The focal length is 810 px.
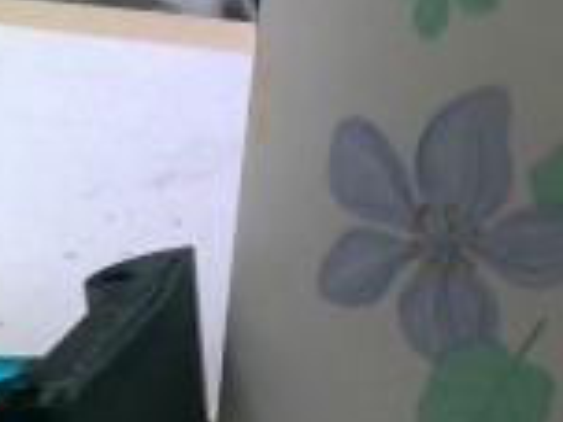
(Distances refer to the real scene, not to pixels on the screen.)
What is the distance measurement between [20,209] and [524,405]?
297mm

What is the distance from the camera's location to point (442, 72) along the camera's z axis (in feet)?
0.206

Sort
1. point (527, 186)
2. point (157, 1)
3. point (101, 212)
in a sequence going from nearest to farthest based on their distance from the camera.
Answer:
point (527, 186)
point (101, 212)
point (157, 1)

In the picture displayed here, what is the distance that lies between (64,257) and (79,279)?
0.017 meters

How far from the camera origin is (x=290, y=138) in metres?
0.073

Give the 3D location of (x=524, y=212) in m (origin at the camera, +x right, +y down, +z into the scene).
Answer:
(0.020, 0.000, 0.063)

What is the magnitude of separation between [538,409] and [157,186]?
0.296 metres

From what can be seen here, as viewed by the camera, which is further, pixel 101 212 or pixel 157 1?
pixel 157 1

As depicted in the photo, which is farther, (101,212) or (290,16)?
(101,212)

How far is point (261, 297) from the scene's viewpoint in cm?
7.8

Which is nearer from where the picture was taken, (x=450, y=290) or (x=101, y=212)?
(x=450, y=290)

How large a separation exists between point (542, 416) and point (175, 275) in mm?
46

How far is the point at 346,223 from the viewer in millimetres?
69

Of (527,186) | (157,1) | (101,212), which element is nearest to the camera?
(527,186)

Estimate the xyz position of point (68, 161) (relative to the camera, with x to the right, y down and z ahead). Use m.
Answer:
(-0.091, -0.021, 0.374)

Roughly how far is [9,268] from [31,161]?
8.6 cm

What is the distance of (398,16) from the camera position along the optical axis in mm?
64

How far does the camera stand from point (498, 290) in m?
0.065

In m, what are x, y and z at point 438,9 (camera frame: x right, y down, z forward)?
(0.012, -0.015, 0.062)

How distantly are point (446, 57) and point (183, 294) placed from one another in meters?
0.046

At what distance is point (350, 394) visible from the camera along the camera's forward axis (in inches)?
2.83

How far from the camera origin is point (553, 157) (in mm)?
61

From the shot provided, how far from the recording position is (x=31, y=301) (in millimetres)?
281
